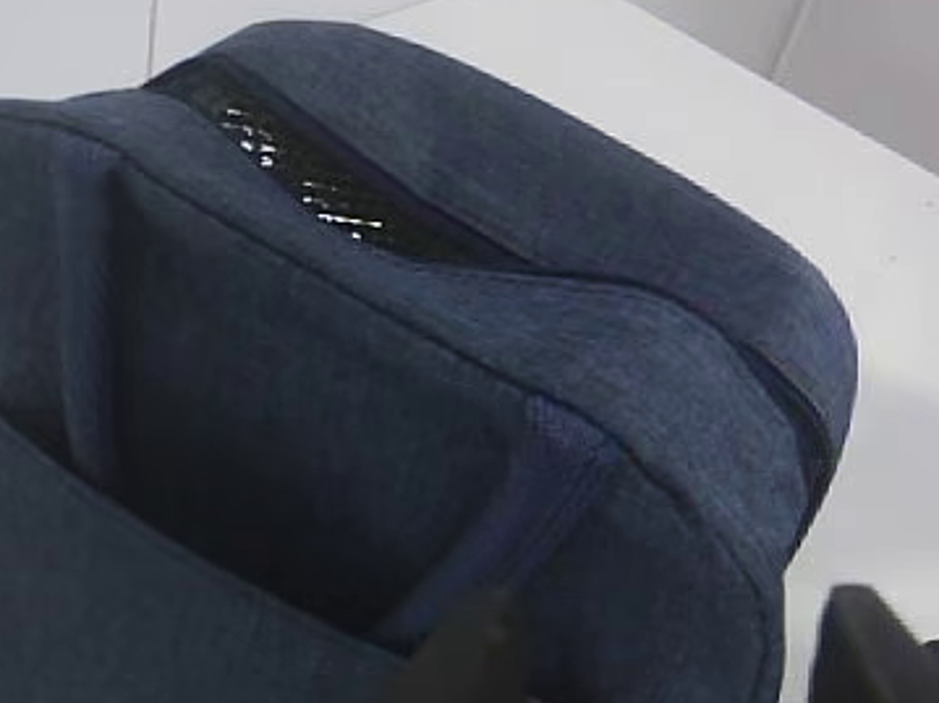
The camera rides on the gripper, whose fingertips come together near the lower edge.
Q1. Find the distance between the lunch bag located at x=283, y=435 and the camera. Use cm. Roughly is fine.
A1. 27 cm

Q2. Estimate the left/right move needed to align the gripper with the lunch bag located at x=283, y=435. Use cm. Roughly is fine.
A2. 8 cm to the left

